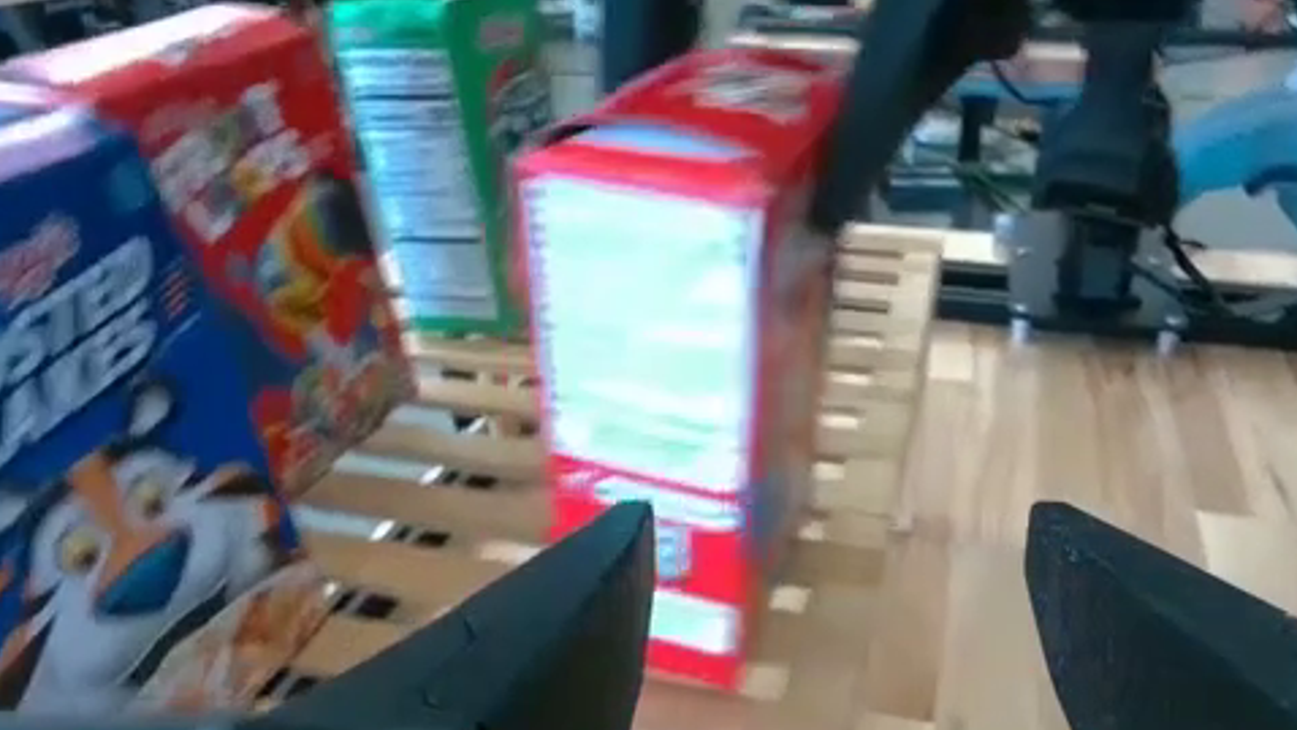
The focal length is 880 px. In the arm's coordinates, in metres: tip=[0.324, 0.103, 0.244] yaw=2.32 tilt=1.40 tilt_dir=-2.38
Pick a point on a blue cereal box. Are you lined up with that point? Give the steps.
Blue cereal box: at (112, 590)
Going straight down, the gripper lands: below the picture
Offset right in the picture ≈ -0.133 m
Offset up in the picture ≈ 0.033 m
Picture right, in the arm's axes = (cos(yaw), sin(yaw)) = (cos(2.32), sin(2.32)) = (-0.681, 0.732)
Picture up, in the arm's axes = (-sin(yaw), cos(yaw)) = (-0.732, -0.681)
Move = offset right × picture right + offset up × picture up = -0.133 × (-0.681, 0.732) + 0.033 × (-0.732, -0.681) = (0.066, -0.120) m
Target = tip + move = (0.324, 0.103) + (0.066, -0.120) = (0.390, -0.017) m
Length of the move = √(0.066² + (-0.120)²) = 0.137 m
Lined up (within 0.02 m)? 0.137 ≥ 0.02, so no
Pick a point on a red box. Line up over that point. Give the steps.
Red box: at (210, 77)
Going straight down, the gripper lands: below the picture
Offset right in the picture ≈ -0.146 m
Offset up in the picture ≈ 0.136 m
Picture right, in the arm's axes = (cos(yaw), sin(yaw)) = (cos(2.32), sin(2.32)) = (-0.681, 0.732)
Picture up, in the arm's axes = (-sin(yaw), cos(yaw)) = (-0.732, -0.681)
Move = offset right × picture right + offset up × picture up = -0.146 × (-0.681, 0.732) + 0.136 × (-0.732, -0.681) = (0.000, -0.199) m
Target = tip + move = (0.324, 0.103) + (0.000, -0.199) = (0.324, -0.096) m
Length of the move = √(0.000² + (-0.199)²) = 0.199 m
Lined up before the move (within 0.02 m)? 0.199 ≥ 0.02, so no
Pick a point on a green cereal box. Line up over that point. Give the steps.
Green cereal box: at (438, 31)
Going straight down, the gripper lands: below the picture
Offset right in the picture ≈ -0.114 m
Offset up in the picture ≈ 0.207 m
Picture right, in the arm's axes = (cos(yaw), sin(yaw)) = (cos(2.32), sin(2.32)) = (-0.681, 0.732)
Picture up, in the arm's axes = (-sin(yaw), cos(yaw)) = (-0.732, -0.681)
Move = offset right × picture right + offset up × picture up = -0.114 × (-0.681, 0.732) + 0.207 × (-0.732, -0.681) = (-0.074, -0.224) m
Target = tip + move = (0.324, 0.103) + (-0.074, -0.224) = (0.250, -0.121) m
Length of the move = √((-0.074)² + (-0.224)²) = 0.236 m
Lined up before the move (within 0.02 m)? 0.236 ≥ 0.02, so no
